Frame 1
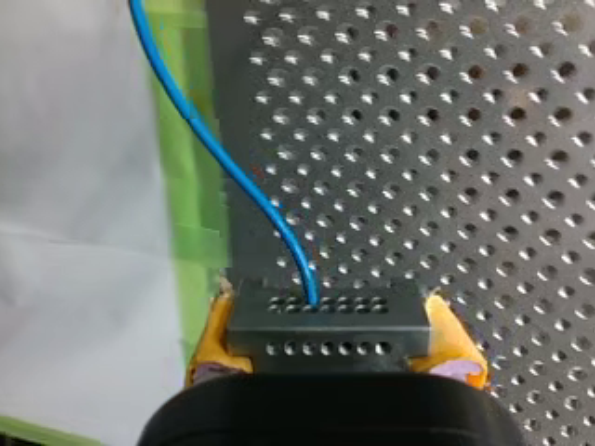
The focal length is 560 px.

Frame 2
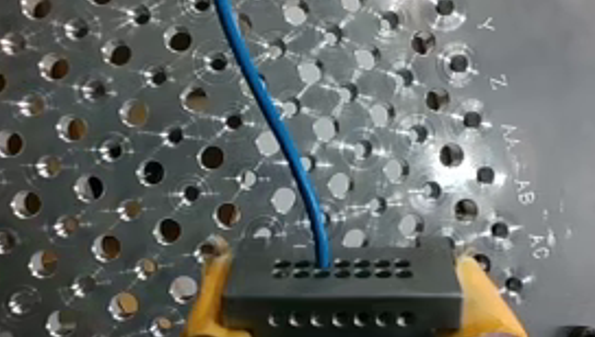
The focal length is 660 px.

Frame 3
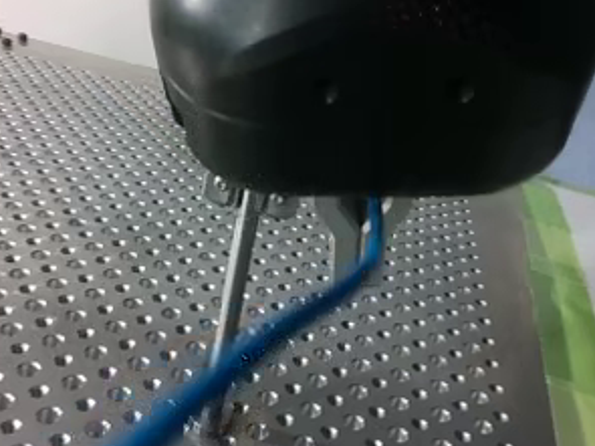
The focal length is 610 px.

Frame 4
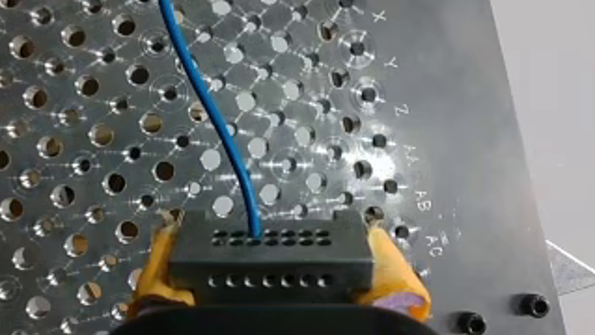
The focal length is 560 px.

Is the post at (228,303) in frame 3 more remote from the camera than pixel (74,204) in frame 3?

No.

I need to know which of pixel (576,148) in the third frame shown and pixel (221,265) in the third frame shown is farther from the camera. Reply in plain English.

Pixel (576,148) in the third frame shown is the farther one.

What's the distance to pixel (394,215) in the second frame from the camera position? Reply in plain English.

Depth: 225 mm.

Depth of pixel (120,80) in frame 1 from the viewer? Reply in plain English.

I'd estimate 346 mm.

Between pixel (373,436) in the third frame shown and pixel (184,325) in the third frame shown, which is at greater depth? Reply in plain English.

Probably pixel (184,325) in the third frame shown.

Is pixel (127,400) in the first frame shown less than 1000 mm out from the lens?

Yes.

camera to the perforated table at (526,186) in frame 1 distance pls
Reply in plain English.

That's 276 mm.

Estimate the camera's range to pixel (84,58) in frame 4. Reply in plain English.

About 217 mm.

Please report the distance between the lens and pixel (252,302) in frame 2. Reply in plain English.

Estimated at 101 mm.

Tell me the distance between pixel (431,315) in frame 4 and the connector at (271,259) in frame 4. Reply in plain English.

About 156 mm apart.

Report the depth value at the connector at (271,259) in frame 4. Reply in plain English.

Roughly 108 mm.

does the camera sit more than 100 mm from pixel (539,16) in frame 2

Yes.

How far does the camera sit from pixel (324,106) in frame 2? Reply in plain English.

Roughly 223 mm from the viewpoint.

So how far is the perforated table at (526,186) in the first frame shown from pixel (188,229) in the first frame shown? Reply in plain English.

Just about 207 mm.

